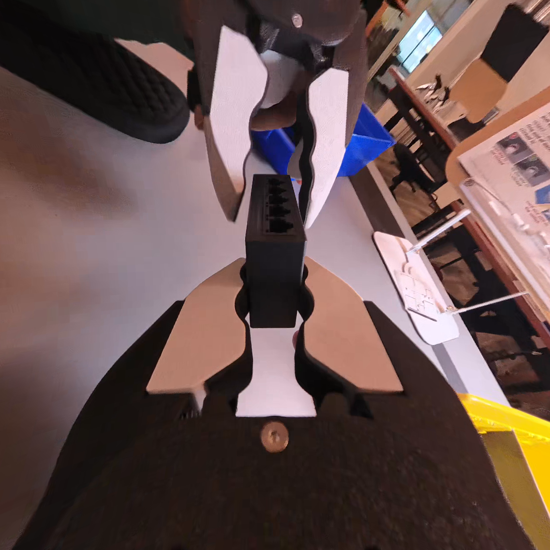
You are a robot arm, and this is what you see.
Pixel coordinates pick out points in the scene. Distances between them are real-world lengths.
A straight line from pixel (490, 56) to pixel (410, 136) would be 356 cm long.
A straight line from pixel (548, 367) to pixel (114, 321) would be 182 cm long.
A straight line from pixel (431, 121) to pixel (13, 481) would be 216 cm long.
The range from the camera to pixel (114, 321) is 16 cm.
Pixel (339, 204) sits 44 cm from the camera.
